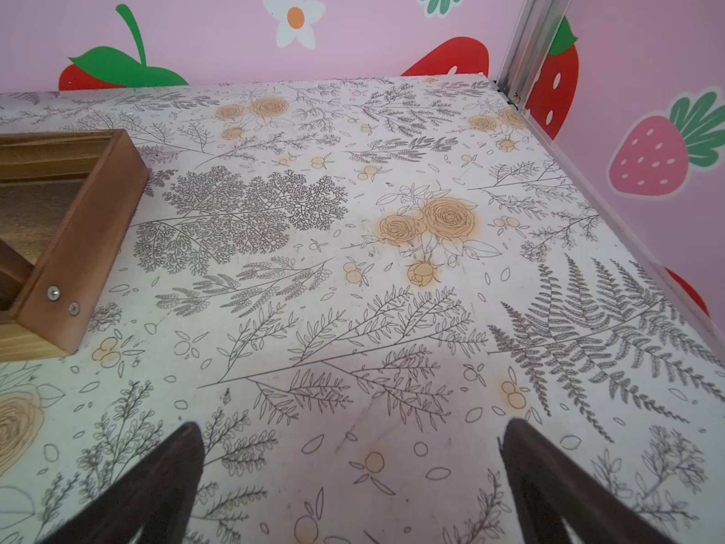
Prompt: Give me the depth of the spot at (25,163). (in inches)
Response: That's 8.6 in.

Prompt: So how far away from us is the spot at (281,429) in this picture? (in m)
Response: Close to 0.148 m.

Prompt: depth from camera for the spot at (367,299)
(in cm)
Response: About 19.1 cm.

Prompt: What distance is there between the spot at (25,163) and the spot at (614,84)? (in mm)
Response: approx 499 mm

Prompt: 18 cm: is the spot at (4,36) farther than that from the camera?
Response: yes

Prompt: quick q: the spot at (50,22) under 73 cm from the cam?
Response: yes

